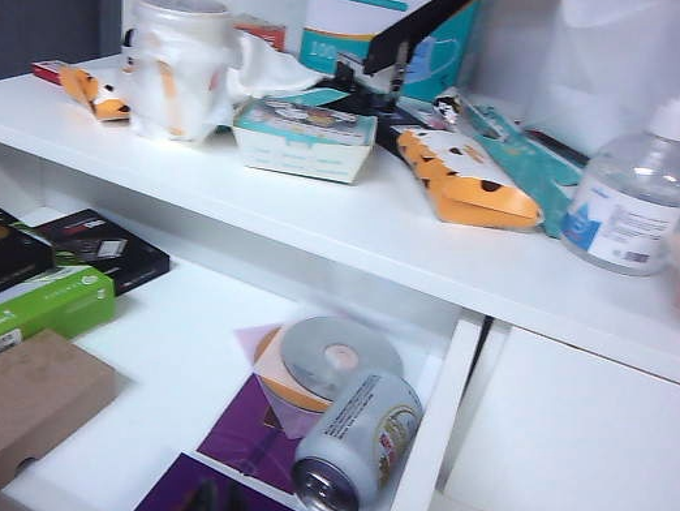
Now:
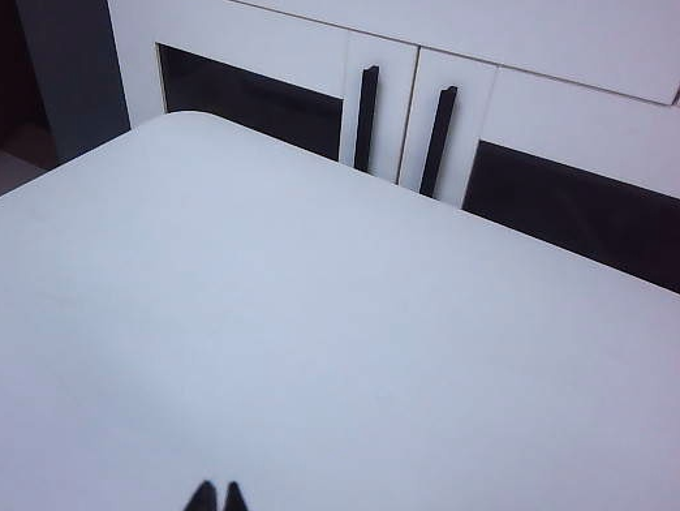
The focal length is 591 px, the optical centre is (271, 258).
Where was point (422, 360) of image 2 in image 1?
out of view
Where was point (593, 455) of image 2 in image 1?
out of view
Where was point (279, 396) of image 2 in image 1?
out of view
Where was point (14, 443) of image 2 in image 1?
out of view
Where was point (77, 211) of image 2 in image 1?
out of view
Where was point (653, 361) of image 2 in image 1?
out of view
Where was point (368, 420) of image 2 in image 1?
out of view
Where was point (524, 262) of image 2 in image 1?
out of view
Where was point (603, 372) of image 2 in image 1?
out of view
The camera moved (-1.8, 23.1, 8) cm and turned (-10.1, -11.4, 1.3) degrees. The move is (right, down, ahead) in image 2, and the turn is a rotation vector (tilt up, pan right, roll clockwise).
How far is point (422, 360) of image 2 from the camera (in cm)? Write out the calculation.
Same point in image 1: out of view, so can't triangulate
Depth ≈ 39.8 cm
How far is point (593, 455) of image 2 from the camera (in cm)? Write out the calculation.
Same point in image 1: out of view, so can't triangulate
Depth ≈ 34.6 cm
